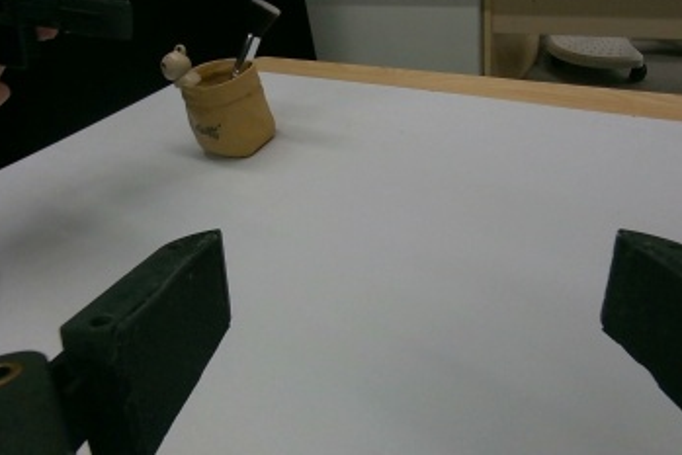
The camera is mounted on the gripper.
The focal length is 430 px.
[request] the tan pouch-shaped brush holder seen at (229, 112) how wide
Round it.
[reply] Looks like 8 cm.
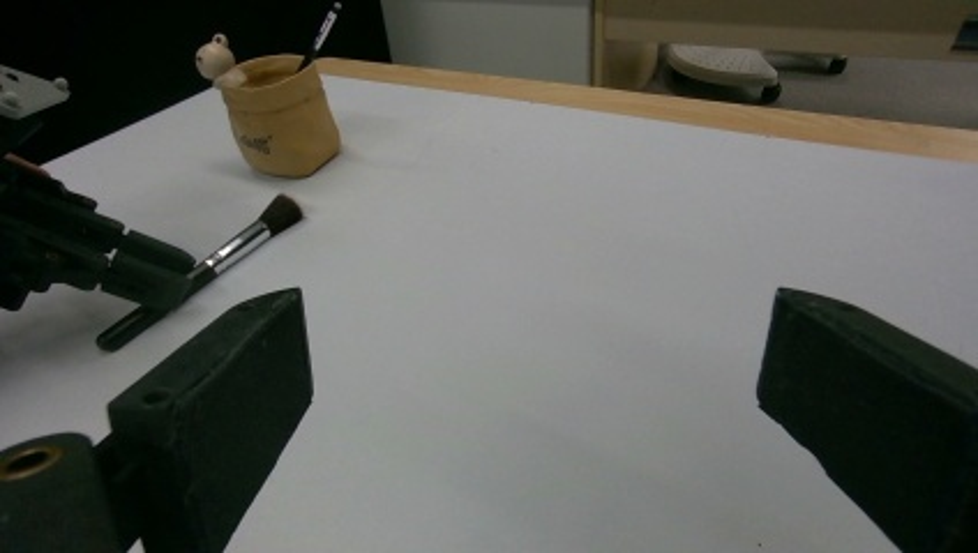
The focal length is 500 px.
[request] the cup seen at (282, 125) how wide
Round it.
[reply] Looks like 8 cm.
